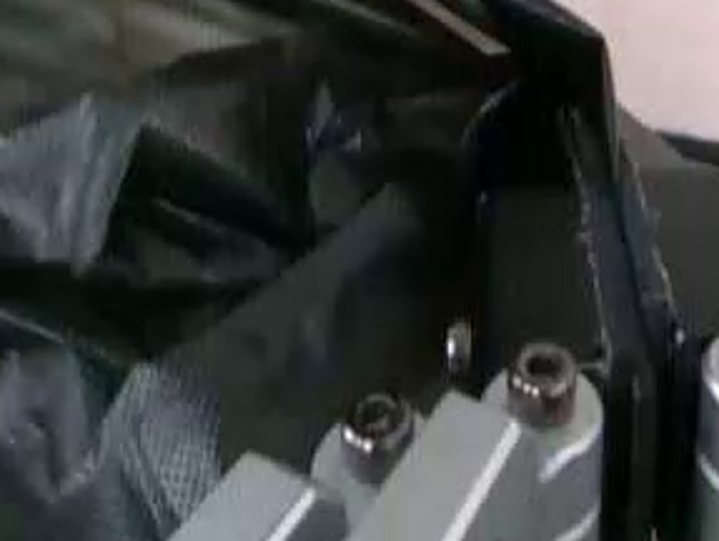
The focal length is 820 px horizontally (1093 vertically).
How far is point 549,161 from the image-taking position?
0.13m

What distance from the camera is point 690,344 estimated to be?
90mm

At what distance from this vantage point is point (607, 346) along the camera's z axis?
94 mm

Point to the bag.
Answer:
(1, 43)

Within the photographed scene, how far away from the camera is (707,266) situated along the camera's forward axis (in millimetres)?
99

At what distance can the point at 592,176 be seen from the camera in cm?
12.0

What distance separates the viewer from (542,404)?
8.5 centimetres

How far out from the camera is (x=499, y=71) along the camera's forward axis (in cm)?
13.7
